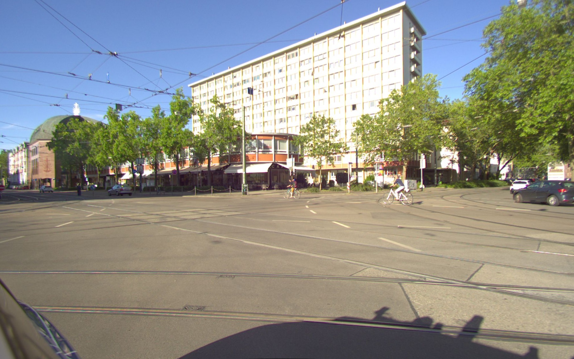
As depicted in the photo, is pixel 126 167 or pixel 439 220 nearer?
pixel 439 220

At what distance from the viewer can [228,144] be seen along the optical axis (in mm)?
44008

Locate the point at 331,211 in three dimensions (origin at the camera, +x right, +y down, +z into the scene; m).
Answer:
(1.67, 1.09, 10.25)

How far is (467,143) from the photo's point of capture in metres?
56.9

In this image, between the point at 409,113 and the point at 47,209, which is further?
the point at 409,113

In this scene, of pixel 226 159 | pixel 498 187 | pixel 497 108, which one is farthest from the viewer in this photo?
pixel 498 187

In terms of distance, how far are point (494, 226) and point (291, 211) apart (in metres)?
5.50

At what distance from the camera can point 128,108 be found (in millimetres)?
56537

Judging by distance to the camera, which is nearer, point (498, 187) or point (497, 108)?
point (497, 108)

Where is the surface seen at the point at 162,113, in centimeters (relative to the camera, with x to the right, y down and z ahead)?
(-2115, -1110, 5261)

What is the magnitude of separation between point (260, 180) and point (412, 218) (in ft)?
121

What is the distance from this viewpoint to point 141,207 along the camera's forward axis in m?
10.5

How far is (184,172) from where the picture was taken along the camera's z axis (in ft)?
190

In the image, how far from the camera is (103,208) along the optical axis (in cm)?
991

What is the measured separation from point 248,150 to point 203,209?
3288 cm

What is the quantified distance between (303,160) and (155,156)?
2580 cm

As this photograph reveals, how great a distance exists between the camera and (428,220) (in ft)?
26.0

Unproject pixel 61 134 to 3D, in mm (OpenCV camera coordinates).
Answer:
(-55088, -10707, 74351)

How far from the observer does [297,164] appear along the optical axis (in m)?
44.5

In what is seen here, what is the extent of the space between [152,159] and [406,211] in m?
60.2

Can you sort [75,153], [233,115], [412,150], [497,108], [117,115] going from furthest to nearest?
[75,153], [117,115], [412,150], [233,115], [497,108]

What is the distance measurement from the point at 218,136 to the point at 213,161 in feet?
24.4

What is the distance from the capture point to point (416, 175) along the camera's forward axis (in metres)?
70.6
